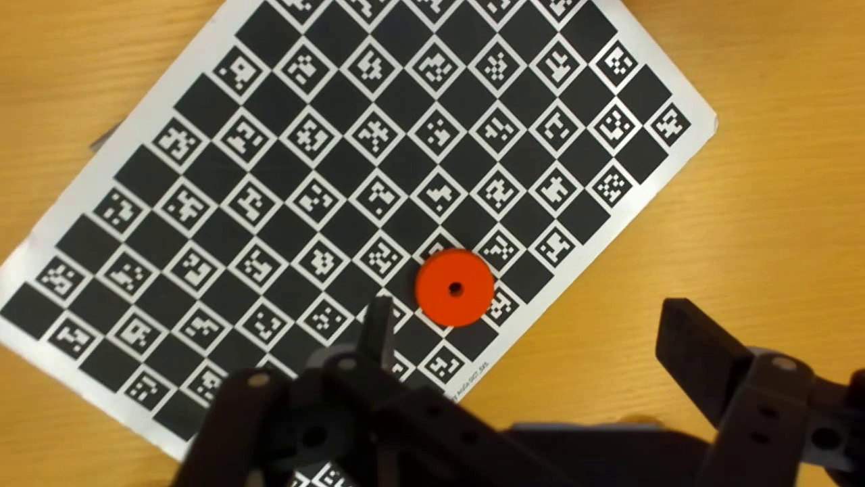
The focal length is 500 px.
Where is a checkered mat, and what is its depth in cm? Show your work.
Pixel: (215, 162)
Opposite edges: (184, 51), (502, 354)
Apparent size = sqrt((502 - 184)**2 + (354 - 51)**2) = 439 px
Actual size ~ 19.9 cm
Distance = focal length * actual size / apparent size = 500 * 19.9 / 439 = 22.7 cm
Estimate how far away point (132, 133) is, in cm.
21.1
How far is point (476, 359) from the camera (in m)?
0.250
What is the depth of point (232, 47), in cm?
20.9
